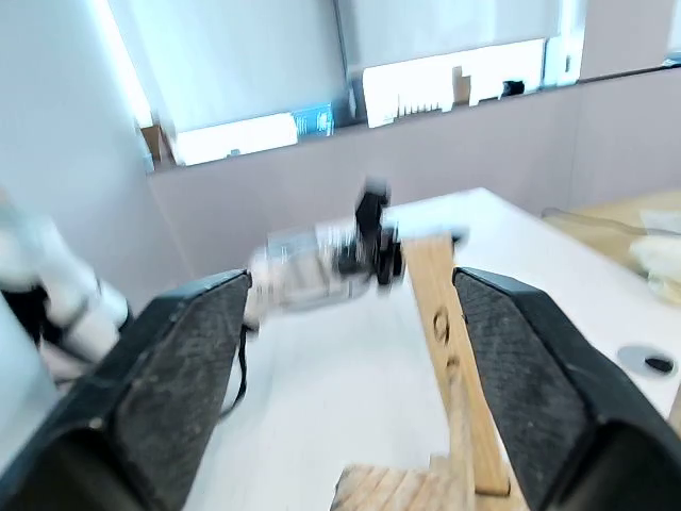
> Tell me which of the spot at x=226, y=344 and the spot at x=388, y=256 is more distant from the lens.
the spot at x=388, y=256
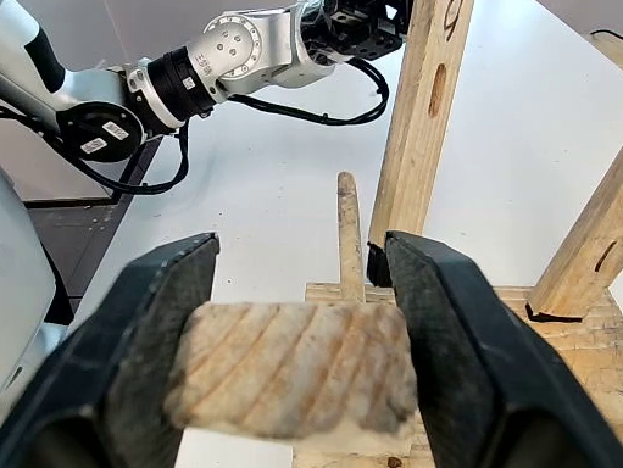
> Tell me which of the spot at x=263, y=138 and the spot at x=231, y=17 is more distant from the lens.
the spot at x=263, y=138
